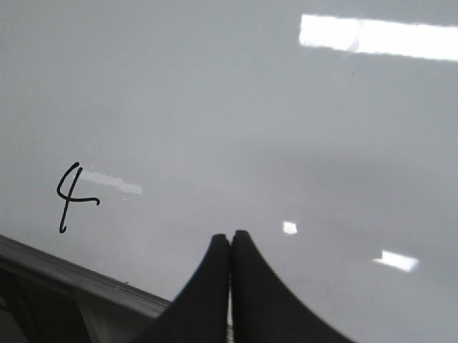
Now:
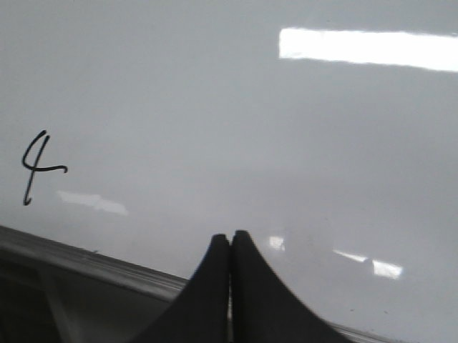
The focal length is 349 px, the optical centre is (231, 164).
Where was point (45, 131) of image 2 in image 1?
[78, 163]
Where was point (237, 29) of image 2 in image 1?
[265, 73]
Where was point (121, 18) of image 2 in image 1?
[150, 55]
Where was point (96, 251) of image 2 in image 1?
[127, 283]
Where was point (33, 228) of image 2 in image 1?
[69, 255]
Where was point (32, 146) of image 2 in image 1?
[66, 176]
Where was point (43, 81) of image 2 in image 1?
[75, 114]
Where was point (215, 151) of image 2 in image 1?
[240, 195]
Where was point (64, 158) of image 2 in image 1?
[97, 191]
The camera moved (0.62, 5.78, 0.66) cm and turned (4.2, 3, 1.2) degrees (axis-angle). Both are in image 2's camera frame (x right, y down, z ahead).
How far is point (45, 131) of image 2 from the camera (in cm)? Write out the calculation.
Match in image 1: (78, 163)
Lens distortion: small
Corrected for the turn = (78, 163) rotated by (-4.2, -3, -1.2) degrees = (55, 192)
Shift in y = 192 - 131 = 61 px
Pixels from centre = 192 - 164 = 28 px
Depth = (focal length · move down - pixels from centre · move ahead) / shift = (349 · 5.78 - 28 · 0.66) / 61 = (2017.22 - 18.48) / 61 = 1998.74 / 61 = 32.8 cm
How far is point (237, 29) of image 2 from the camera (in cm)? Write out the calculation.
Match in image 1: (265, 73)
Lens distortion: small
Corrected for the turn = (265, 73) rotated by (-4.2, -3, -1.2) degrees = (245, 100)
Shift in y = 100 - 29 = 71 px
Pixels from centre = 100 - 164 = -64 px
Depth = (focal length · move down - pixels from centre · move ahead) / shift = (349 · 5.78 - (-64) · 0.66) / 71 = (2017.22 - (-42.24)) / 71 = 2059.46 / 71 = 29.0 cm
